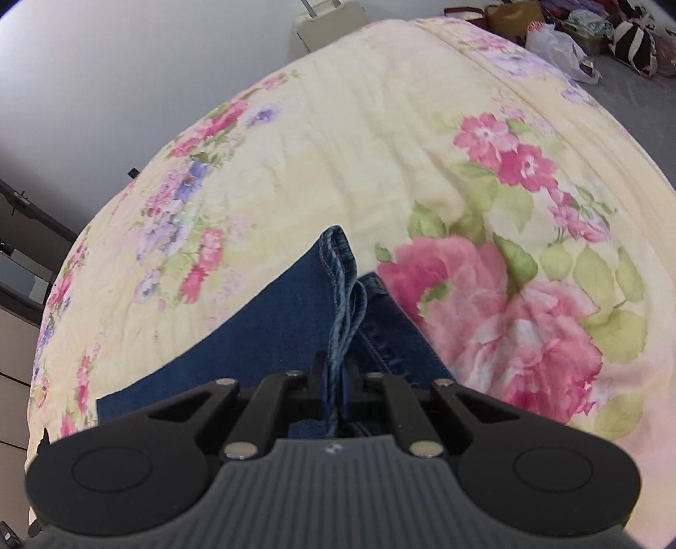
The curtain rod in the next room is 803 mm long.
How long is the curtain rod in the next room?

The curtain rod in the next room is 803 mm long.

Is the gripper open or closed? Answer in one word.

Closed

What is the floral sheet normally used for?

It is normally used to cover a bed or mattress.

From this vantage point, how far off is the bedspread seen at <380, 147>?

That's 368 mm.

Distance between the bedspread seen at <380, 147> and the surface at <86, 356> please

Approximately 735 mm.

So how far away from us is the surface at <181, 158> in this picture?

The camera is 691 mm from the surface at <181, 158>.

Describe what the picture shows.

A black gripper is pinching a piece of dark blue fabric on a surface covered with a cream cloth printed with pink and purple flowers, with bags and other items on the floor in the background.

